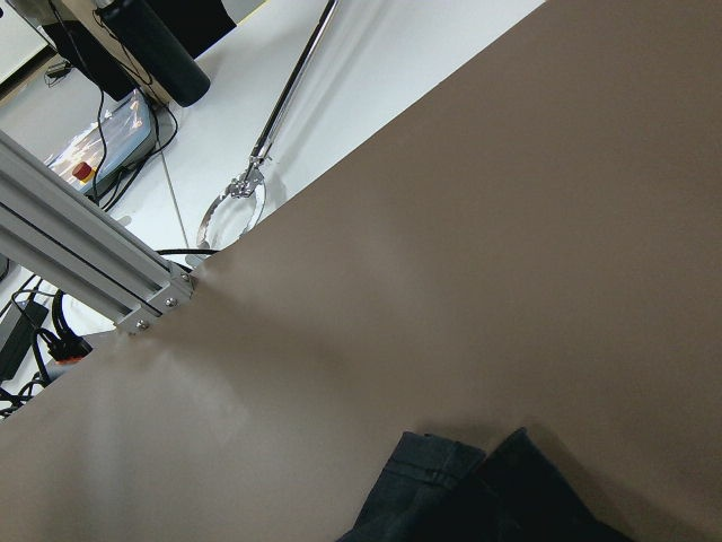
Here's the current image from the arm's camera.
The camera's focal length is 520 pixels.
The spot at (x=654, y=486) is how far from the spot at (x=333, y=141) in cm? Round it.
~50 cm
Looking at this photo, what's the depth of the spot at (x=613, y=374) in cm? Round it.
~26 cm
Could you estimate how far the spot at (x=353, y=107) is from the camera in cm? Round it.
~65 cm
